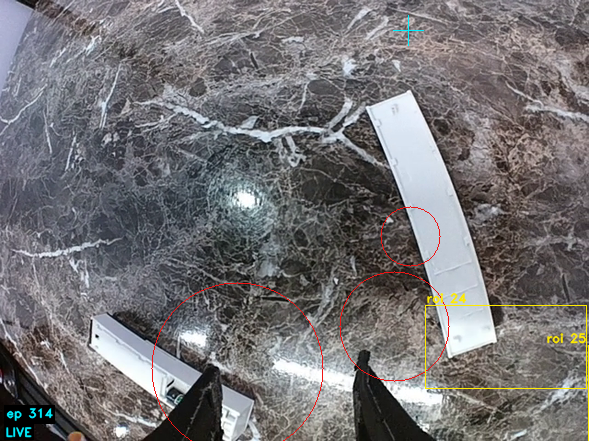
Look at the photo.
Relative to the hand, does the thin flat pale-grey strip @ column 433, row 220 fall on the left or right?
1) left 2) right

2

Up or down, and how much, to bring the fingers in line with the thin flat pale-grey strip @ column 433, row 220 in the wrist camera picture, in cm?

Up: 2.0 cm.

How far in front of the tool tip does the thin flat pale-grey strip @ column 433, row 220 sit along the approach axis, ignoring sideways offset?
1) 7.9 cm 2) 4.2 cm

1

